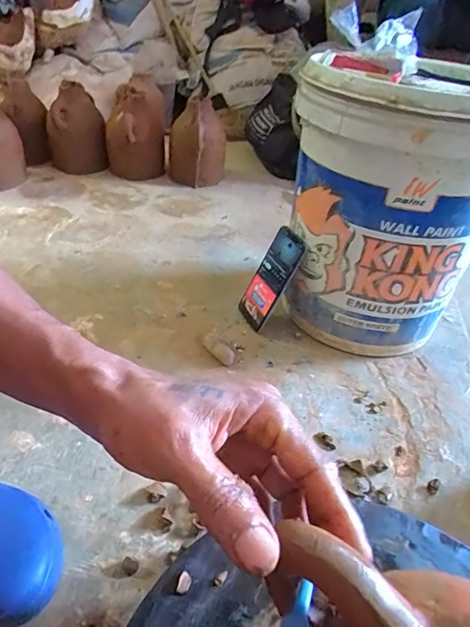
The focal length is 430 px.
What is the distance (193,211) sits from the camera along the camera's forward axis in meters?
0.995

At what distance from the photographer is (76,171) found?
1088mm

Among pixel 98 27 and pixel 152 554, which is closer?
pixel 152 554

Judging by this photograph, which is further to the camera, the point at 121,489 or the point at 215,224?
the point at 215,224

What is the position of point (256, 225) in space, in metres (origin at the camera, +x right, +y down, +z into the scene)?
(0.048, -0.198, 0.972)

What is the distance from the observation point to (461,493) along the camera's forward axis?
0.501m

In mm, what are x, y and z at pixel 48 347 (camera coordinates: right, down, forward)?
(-107, 19, 249)

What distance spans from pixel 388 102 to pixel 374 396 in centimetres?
37.3

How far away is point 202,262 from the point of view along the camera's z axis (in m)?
0.821

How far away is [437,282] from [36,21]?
1.472 metres

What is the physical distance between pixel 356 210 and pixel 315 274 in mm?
124

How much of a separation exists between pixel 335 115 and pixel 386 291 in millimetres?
239

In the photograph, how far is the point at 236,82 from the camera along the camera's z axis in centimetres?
148.7

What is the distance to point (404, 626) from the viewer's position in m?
0.163

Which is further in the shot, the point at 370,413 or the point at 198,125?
the point at 198,125

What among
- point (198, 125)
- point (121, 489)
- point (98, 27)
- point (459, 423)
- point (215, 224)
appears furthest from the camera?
point (98, 27)

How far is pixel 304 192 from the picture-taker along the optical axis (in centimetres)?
61.0

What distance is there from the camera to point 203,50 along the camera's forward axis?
153.7 centimetres

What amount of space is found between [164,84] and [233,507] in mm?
1539

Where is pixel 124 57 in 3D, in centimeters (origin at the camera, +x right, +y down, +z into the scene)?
(-37.7, -87.5, 146.9)

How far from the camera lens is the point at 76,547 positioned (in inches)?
16.47

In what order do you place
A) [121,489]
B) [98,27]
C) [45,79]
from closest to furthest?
[121,489] < [45,79] < [98,27]

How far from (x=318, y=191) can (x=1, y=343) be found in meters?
0.446
